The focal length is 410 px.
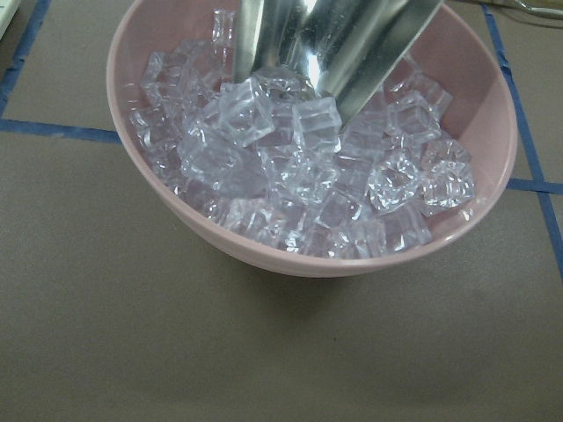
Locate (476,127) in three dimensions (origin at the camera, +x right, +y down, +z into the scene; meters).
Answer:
(0.111, -0.049, 0.234)

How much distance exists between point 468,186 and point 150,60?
0.604 feet

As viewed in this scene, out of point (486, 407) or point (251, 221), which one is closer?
point (251, 221)

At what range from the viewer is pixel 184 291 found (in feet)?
0.796

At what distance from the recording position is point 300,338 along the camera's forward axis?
24.1 centimetres

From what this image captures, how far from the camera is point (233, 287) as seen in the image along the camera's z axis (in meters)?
0.248

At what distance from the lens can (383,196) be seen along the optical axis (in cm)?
22.1

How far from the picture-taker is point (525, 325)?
266 mm

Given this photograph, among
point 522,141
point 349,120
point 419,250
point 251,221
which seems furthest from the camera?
point 522,141

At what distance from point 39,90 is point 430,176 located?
0.271m

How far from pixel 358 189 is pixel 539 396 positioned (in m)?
0.172

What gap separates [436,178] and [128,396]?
0.204 metres

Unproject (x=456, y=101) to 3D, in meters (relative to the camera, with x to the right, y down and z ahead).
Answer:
(0.107, -0.069, 0.250)

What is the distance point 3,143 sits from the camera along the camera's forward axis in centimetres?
26.7

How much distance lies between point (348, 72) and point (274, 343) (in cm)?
16.0

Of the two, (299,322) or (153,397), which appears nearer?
(153,397)

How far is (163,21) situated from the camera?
225mm

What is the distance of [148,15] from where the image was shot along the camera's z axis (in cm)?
21.3

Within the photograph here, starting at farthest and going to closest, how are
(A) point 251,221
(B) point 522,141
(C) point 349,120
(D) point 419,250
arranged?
(B) point 522,141
(C) point 349,120
(A) point 251,221
(D) point 419,250

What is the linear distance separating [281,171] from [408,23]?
0.097 metres

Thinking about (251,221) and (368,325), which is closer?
(251,221)

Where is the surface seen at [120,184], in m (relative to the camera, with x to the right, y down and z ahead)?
(-0.105, -0.019, 0.267)

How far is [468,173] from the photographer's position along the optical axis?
0.735ft
